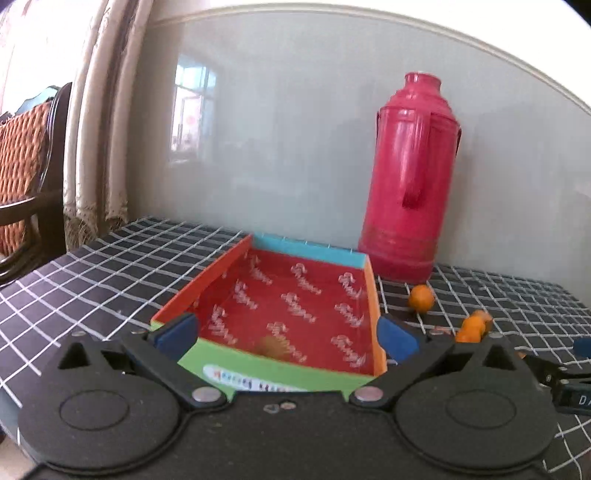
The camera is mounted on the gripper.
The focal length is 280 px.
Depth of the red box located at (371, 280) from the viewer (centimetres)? 29.1 centimetres
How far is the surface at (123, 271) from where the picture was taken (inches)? 13.4 inches
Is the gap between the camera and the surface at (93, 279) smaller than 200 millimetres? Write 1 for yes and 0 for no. 0
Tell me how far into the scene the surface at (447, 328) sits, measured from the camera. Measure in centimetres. 30.5 centimetres
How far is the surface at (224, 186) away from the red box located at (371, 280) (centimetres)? 42.1 centimetres
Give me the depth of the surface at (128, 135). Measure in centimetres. 59.5 centimetres
